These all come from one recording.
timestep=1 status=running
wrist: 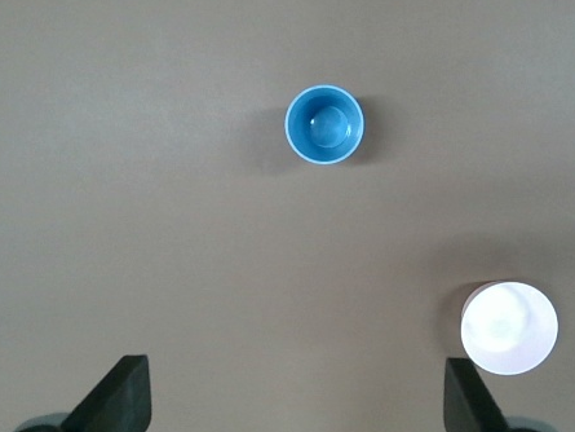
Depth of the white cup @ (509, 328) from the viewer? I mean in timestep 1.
Roughly 638 mm.
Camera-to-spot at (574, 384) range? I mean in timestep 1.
Roughly 644 mm.
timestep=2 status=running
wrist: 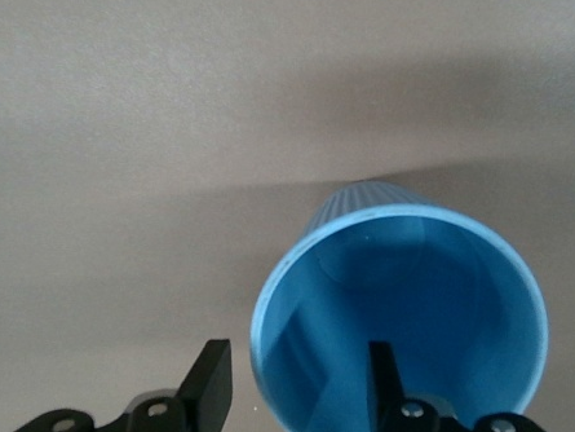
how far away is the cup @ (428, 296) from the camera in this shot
Roughly 214 mm.
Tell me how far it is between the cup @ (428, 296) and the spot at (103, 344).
Roughly 162 mm.
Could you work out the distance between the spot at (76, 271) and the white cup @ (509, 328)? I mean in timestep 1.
Roughly 579 mm.
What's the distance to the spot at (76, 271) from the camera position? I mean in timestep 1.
Roughly 692 mm.
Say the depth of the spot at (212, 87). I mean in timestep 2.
Roughly 225 mm.
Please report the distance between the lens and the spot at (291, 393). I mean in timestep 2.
Roughly 149 mm.
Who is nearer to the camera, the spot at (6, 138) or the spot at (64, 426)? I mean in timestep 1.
The spot at (64, 426).
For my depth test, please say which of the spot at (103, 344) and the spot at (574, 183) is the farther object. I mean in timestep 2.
The spot at (103, 344).
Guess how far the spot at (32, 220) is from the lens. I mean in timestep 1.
Roughly 687 mm.
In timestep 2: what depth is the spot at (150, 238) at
Roughly 244 mm.
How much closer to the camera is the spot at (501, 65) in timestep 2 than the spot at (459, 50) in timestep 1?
382 mm.
